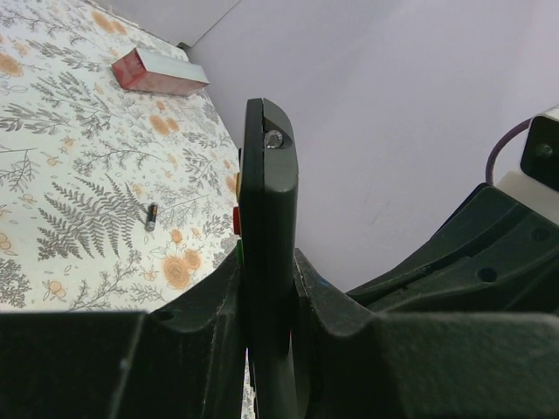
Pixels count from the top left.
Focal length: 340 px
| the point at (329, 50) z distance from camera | 74 centimetres. |
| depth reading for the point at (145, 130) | 53 centimetres. |
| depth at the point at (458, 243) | 19 centimetres. |
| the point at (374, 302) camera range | 17 centimetres. |
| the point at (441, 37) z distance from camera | 66 centimetres. |
